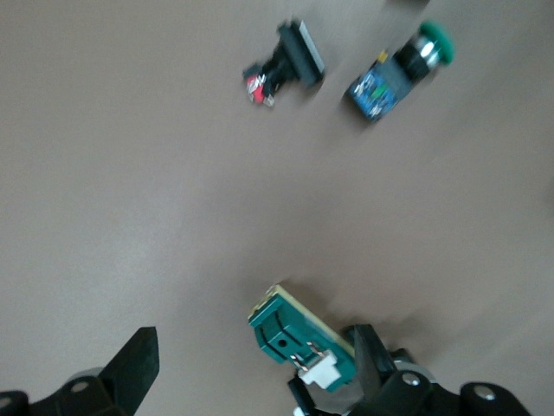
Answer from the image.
[request] Check the distance from my fingertips to the switch near (297, 335). In metres, please. Answer in a sentence.
[reply] The fingertips are 0.158 meters from the switch near (297, 335).
